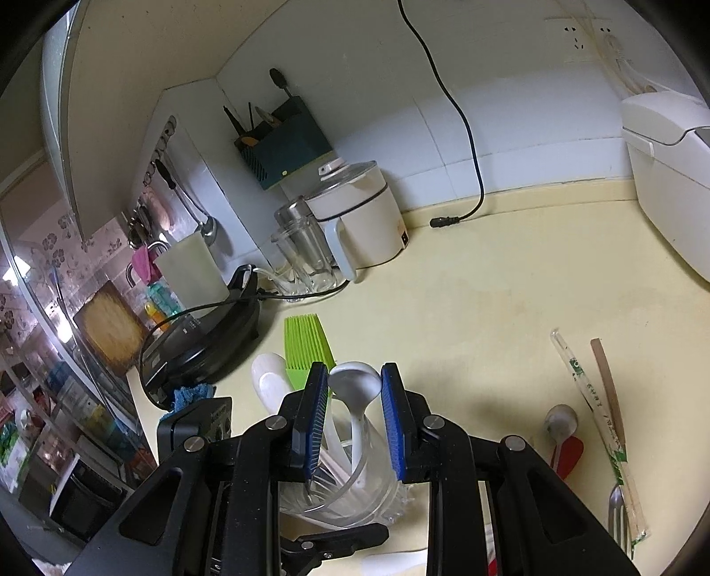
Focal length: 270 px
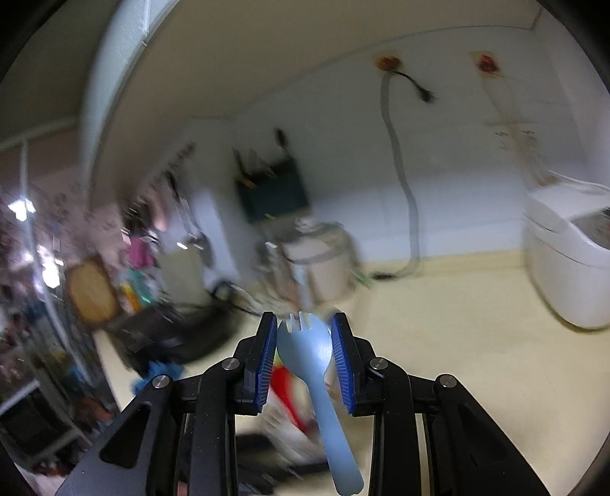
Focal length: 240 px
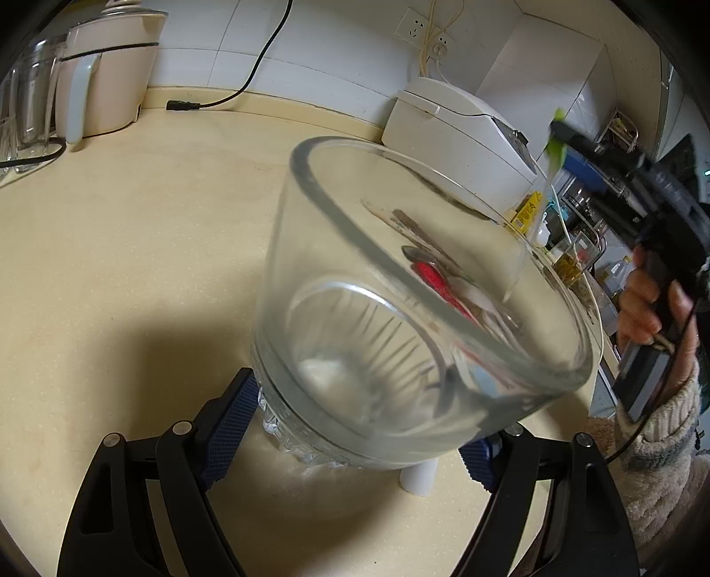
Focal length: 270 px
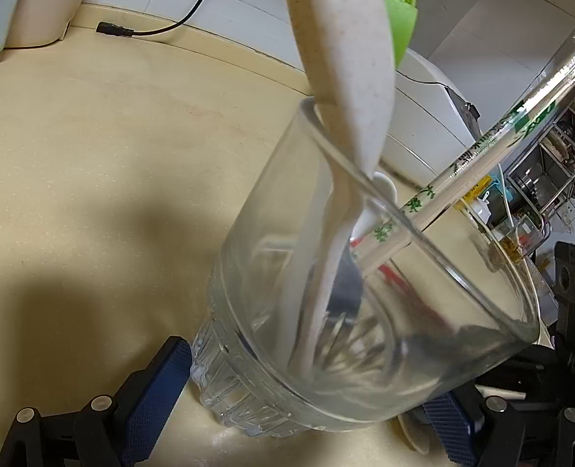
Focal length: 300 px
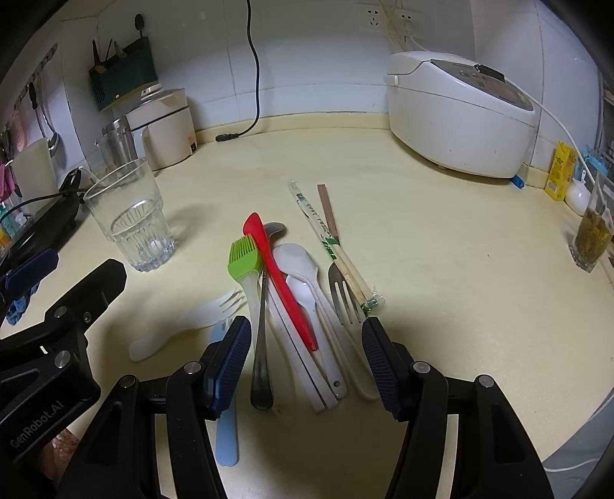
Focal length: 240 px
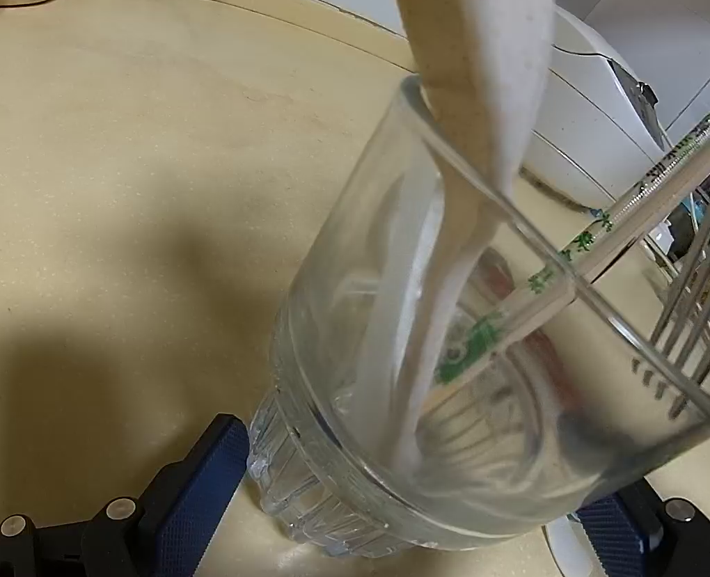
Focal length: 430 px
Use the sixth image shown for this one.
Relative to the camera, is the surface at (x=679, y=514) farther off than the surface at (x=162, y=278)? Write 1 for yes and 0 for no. 0
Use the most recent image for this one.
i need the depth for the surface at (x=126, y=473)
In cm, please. 9.9cm
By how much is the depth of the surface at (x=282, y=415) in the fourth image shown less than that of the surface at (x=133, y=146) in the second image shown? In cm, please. 51.8cm
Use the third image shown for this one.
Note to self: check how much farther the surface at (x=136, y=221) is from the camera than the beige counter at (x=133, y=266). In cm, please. 2.3cm
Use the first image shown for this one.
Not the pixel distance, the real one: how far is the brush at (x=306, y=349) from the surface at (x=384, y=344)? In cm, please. 21.8cm
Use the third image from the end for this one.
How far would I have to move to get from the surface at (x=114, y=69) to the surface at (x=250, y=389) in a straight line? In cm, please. 35.9cm
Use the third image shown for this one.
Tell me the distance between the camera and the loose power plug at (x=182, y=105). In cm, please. 32.3cm
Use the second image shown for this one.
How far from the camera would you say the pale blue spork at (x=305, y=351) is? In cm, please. 11.4cm
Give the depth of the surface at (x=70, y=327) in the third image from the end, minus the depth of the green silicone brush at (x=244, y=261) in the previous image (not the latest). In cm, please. -9.7cm
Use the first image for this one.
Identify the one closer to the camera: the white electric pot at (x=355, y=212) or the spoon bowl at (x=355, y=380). The spoon bowl
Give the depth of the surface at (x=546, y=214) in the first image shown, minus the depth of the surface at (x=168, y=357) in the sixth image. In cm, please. 26.8cm
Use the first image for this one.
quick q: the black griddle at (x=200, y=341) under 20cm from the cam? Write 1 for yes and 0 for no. 0
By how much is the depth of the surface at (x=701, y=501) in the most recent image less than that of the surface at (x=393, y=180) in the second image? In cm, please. 33.8cm
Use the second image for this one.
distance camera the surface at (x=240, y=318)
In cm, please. 67.7cm
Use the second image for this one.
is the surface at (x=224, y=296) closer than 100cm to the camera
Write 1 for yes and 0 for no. 1
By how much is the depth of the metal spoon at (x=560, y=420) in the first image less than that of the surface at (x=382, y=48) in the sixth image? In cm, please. 40.9cm
